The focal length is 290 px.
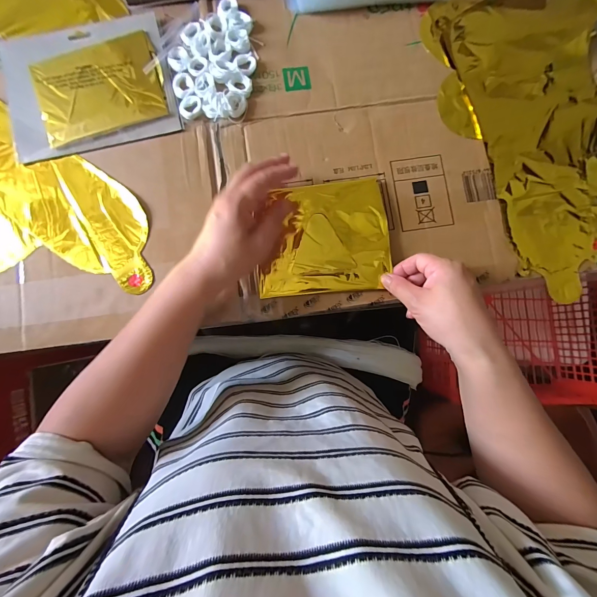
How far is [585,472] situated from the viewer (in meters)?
0.253

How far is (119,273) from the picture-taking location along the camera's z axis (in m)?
0.334

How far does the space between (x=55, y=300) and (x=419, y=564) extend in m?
0.411

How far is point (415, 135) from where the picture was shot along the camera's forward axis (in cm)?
35.5

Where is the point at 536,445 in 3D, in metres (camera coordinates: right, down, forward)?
(0.203, 0.124, 0.252)

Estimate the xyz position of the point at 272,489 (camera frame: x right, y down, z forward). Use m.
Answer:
(-0.017, 0.119, 0.186)

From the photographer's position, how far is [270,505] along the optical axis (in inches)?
7.07

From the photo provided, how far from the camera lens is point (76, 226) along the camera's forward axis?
338mm

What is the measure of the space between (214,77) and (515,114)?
0.377m

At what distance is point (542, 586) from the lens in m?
0.168

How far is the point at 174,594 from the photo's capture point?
142 mm

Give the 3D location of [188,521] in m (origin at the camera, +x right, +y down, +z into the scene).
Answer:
(-0.062, 0.125, 0.166)

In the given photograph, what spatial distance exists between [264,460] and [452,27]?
54.6cm

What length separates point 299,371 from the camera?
0.398 metres

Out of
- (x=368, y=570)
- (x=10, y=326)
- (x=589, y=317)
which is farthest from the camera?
(x=589, y=317)

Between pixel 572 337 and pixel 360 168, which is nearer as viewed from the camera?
pixel 360 168

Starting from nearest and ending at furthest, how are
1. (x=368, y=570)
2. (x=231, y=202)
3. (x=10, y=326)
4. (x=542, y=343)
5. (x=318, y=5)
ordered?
(x=368, y=570), (x=231, y=202), (x=10, y=326), (x=318, y=5), (x=542, y=343)

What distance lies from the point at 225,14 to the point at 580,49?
0.458m

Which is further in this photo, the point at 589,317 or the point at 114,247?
the point at 589,317

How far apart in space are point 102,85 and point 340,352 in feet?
1.687

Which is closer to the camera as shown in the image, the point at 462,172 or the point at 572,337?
the point at 462,172

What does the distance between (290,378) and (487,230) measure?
31.0 cm

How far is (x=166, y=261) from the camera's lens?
341mm
